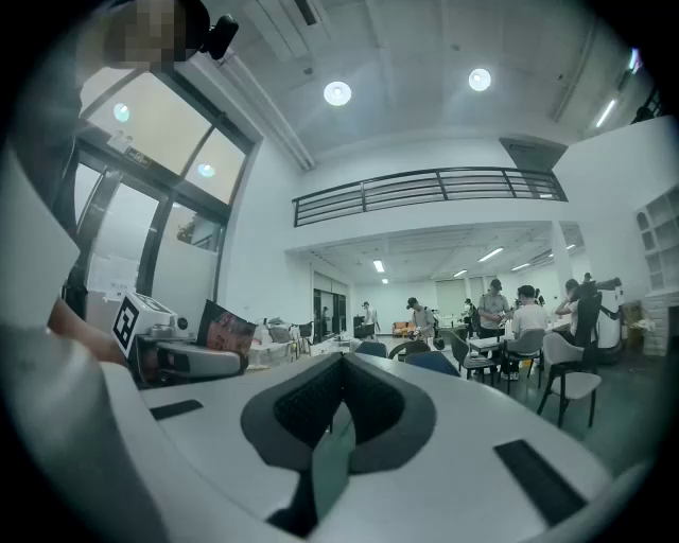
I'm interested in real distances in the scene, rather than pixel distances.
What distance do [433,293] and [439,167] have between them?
4615mm

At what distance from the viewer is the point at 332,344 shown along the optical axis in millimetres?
5166

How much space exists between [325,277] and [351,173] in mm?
3477

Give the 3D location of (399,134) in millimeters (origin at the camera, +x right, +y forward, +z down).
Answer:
(1453, 3168, -3578)

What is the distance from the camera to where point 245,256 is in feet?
8.142

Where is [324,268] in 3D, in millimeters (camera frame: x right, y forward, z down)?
(-585, 5258, -216)

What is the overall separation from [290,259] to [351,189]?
2.156 metres

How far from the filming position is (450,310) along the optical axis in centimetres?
584.0

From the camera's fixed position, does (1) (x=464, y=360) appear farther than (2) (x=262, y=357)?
No

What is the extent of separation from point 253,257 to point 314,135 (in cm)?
340.4

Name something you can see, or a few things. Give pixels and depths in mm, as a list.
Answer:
- packet [225,331]: 162 mm

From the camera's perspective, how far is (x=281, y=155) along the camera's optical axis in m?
3.401

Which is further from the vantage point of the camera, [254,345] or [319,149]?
[319,149]

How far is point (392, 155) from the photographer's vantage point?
3.367 meters

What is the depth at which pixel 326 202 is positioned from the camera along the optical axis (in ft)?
11.747

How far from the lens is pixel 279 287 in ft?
10.559

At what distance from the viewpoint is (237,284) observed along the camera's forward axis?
2.284 metres
